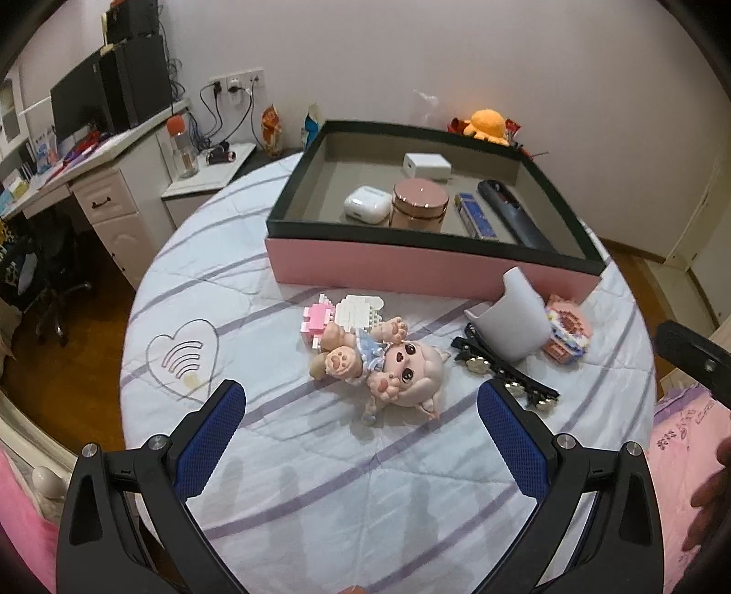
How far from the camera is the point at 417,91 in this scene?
81.7 cm

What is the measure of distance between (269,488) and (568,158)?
1681mm

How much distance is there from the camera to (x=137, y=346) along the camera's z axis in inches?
6.81

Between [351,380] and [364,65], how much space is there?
45.43 inches

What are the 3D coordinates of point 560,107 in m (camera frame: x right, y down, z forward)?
(0.937, -0.898, 0.814)

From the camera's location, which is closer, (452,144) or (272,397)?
(272,397)

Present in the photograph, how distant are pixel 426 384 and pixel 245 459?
0.374ft

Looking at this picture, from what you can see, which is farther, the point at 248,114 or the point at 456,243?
the point at 248,114

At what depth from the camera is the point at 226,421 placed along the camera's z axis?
0.09 m

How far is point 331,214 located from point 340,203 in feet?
0.07

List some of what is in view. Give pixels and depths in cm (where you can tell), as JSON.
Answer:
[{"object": "black hair clip", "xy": [503, 373]}, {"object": "pink box", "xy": [411, 270], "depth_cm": 19.9}, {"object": "dark remote", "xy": [514, 210], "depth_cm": 27.2}, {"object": "white earbud case", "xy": [368, 206], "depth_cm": 24.9}, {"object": "pink jar", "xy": [419, 204], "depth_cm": 20.0}, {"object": "blue stick", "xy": [475, 215], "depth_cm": 25.6}]

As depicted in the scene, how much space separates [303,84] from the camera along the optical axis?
86.4 centimetres

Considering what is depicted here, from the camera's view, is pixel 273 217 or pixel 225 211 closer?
pixel 273 217

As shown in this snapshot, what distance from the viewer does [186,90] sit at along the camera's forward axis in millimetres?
796

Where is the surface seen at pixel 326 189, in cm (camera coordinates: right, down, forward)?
(-3.6, -12.5, 30.0)

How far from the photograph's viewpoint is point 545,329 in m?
0.16

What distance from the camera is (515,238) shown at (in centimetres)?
26.1

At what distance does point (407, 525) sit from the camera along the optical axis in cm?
11.7
